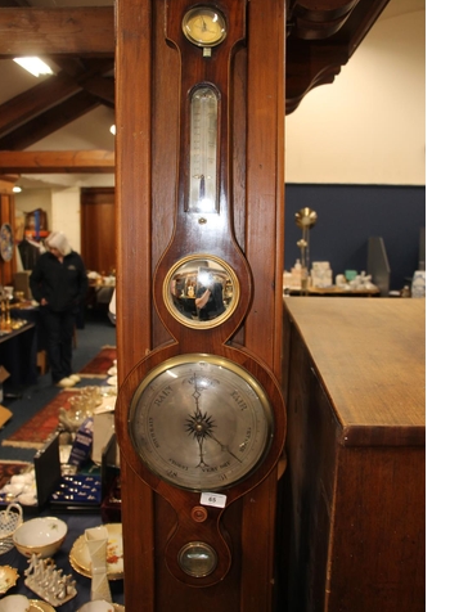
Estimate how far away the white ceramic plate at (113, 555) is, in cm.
150.8
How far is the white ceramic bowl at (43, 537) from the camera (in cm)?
158.0
